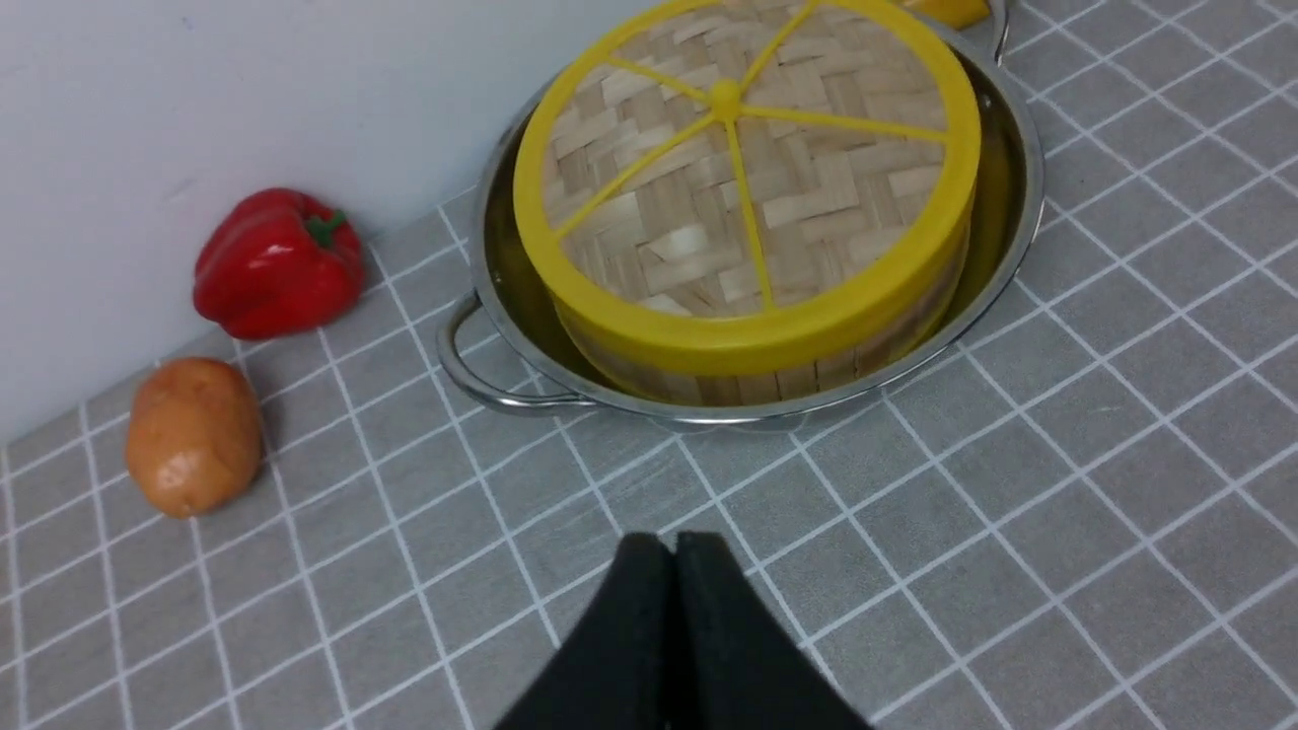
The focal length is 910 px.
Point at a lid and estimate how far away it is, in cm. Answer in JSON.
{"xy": [745, 168], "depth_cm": 40.8}
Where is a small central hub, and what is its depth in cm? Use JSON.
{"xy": [723, 94], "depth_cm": 42.7}
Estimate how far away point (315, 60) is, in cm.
49.1
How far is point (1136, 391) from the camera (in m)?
0.425
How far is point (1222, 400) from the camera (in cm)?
41.5
